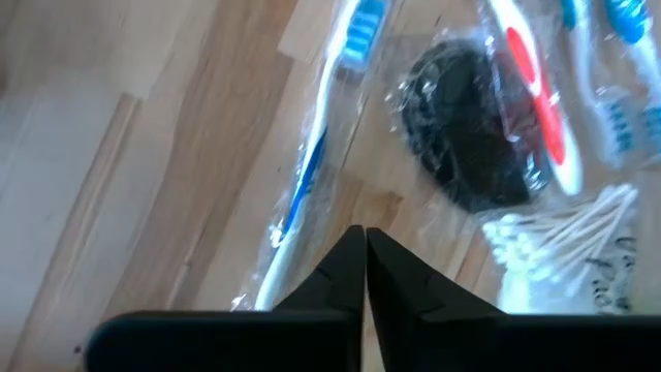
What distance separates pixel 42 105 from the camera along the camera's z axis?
153mm

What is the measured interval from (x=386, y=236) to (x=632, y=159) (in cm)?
19.1

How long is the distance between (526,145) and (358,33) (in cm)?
10.5

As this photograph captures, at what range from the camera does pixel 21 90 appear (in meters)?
0.152

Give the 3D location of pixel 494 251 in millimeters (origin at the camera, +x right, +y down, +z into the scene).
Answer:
(85, 33, 175)

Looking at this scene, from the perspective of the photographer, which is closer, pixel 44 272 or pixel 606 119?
pixel 44 272

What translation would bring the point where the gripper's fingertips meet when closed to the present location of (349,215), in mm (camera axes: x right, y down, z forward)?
(-1, -5, 66)

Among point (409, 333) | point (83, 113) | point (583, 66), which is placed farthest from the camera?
point (583, 66)

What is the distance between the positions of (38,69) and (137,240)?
0.295 feet

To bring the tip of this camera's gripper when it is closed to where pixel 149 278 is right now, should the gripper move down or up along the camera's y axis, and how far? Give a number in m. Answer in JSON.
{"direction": "down", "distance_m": 0.025}

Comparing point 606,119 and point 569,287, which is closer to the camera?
point 569,287

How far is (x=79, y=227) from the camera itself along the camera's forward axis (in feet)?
0.517

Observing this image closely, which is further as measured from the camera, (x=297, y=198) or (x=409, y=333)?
(x=297, y=198)

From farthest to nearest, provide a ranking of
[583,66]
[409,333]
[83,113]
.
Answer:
[583,66], [83,113], [409,333]

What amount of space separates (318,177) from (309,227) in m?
0.027

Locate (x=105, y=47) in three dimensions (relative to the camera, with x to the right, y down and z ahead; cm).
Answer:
(-10.7, -6.7, 15.6)

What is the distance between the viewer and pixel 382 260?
7.9 cm

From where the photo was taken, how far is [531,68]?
17.5cm

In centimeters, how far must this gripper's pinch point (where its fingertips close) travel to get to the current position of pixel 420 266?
3.5

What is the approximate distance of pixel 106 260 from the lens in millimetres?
160

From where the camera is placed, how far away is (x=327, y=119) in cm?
17.1

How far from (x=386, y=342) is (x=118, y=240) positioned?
143 millimetres

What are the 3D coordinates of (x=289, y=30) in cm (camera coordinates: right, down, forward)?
(-2.2, -8.0, 16.8)

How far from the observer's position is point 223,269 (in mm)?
168

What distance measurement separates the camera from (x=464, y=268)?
186 mm

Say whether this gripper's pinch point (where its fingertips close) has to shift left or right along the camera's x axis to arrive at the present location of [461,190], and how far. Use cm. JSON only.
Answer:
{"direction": "right", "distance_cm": 5.8}

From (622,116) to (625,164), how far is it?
28mm
